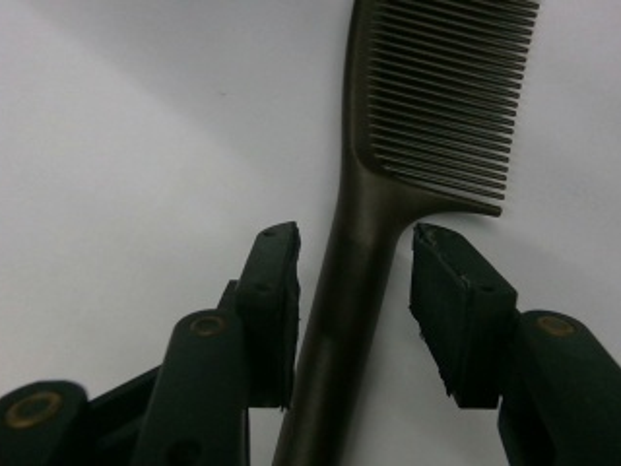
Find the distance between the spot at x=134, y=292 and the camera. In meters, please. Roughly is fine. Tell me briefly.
It's 0.13 metres away.
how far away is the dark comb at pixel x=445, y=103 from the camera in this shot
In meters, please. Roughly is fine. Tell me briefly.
0.12 metres, roughly.
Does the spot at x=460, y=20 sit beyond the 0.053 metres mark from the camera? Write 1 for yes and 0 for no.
1
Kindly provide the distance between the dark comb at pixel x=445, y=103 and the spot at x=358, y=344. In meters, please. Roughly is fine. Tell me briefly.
That's roughly 0.07 metres.
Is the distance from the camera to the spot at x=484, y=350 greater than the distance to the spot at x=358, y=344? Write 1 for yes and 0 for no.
0
